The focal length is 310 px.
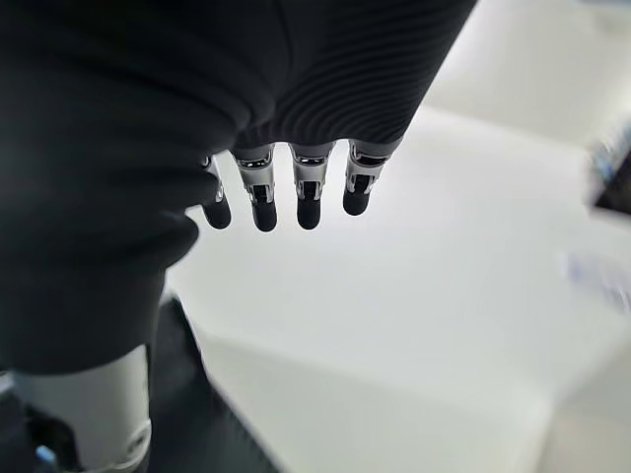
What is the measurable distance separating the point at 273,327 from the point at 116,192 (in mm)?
598

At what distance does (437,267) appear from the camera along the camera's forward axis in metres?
0.73

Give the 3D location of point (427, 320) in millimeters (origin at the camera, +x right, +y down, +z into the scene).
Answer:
(274, 148, 670)

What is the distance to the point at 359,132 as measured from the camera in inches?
3.40

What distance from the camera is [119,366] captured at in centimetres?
6.5

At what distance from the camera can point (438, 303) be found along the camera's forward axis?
0.69m

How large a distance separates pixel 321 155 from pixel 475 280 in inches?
28.74

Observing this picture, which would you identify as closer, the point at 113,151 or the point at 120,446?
the point at 113,151

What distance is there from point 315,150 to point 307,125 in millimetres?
32

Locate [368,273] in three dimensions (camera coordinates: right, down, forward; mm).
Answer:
(154, 49, 702)

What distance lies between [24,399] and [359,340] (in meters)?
0.62

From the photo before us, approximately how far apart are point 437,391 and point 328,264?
1.087 feet

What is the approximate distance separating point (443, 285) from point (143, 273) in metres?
0.75

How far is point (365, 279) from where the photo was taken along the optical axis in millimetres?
694

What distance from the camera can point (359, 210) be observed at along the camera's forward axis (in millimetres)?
170

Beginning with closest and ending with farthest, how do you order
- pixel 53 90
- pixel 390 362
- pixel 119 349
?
pixel 53 90
pixel 119 349
pixel 390 362

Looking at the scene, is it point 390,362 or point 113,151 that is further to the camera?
point 390,362

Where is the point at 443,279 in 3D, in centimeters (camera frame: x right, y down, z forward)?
(33.1, 6.3, 72.0)

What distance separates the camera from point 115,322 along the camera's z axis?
6.1cm

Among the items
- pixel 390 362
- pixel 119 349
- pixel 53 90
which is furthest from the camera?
pixel 390 362

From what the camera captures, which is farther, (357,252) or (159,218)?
(357,252)

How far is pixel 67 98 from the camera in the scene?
4.4cm

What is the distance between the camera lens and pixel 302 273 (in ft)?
2.24
